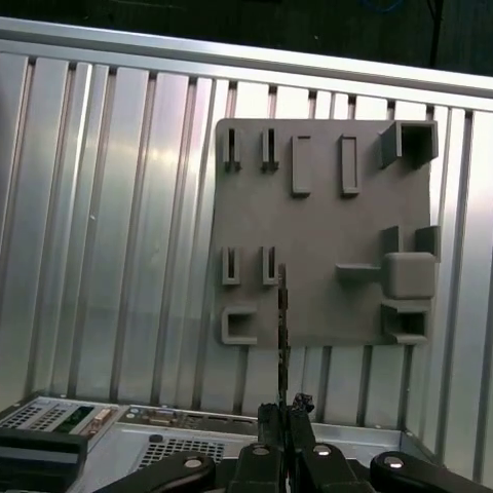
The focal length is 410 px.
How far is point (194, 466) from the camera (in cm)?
10.4
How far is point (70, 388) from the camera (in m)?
0.382
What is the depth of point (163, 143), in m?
0.393
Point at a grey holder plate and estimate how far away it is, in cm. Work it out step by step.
Position in the image: (323, 197)
Endpoints: (213, 232), (437, 234)
Size in pixels = sqrt((437 - 213)^2 + (234 - 232)^2) = 224 px
Physical size ≈ 20.2 cm
Depth = focal length * physical size / size in pixels = 410 * 20.2 / 224 = 37.0 cm
